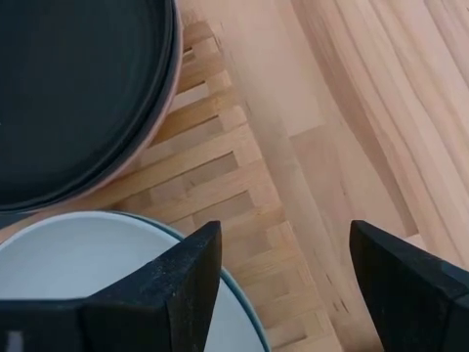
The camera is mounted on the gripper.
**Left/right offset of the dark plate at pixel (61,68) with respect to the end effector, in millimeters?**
139 millimeters left

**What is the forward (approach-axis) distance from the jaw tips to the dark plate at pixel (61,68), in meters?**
0.119 meters

